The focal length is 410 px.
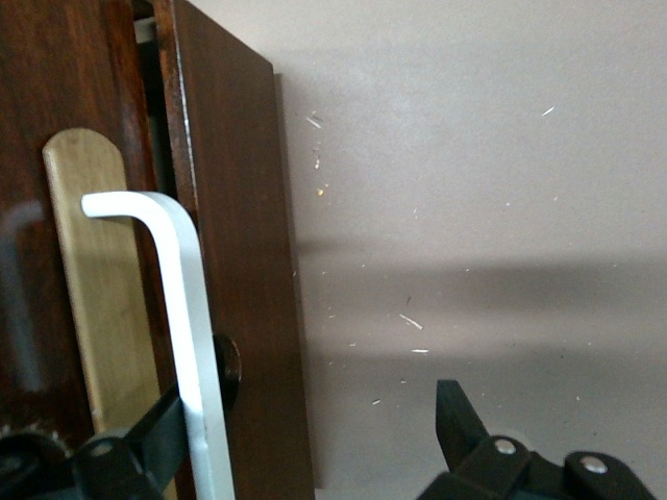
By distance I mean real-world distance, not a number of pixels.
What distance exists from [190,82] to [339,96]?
0.115 meters

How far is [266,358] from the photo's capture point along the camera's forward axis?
21.9cm

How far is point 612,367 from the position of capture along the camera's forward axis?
244 mm

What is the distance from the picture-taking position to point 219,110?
18.6 cm

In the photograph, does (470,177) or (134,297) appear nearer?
(134,297)

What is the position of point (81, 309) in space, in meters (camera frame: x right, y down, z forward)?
(-0.079, 0.017, 0.124)

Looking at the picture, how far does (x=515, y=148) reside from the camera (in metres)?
0.238

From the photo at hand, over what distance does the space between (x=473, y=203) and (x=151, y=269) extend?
0.185 meters

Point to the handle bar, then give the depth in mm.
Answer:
(178,301), 126 mm

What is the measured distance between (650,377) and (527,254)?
103 mm

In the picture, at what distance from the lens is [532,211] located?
0.241m

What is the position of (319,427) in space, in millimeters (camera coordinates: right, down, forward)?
(-13, 128, 298)

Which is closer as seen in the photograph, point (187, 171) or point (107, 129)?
point (107, 129)

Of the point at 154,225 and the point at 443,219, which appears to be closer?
the point at 154,225

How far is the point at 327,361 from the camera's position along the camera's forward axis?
28.8cm

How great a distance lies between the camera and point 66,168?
0.122 m

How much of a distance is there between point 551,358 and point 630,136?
13.7 cm

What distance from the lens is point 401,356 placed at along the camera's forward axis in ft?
0.901
